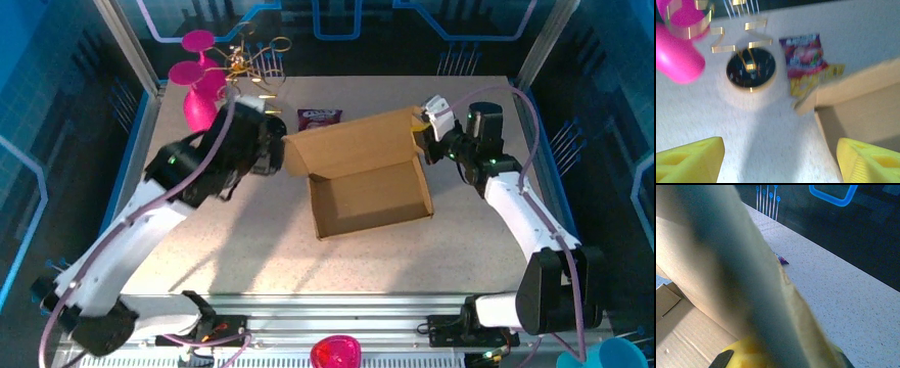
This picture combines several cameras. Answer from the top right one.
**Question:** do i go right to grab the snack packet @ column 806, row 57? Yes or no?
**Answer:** yes

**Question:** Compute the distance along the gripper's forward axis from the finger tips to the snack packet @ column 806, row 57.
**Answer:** 14.5 in

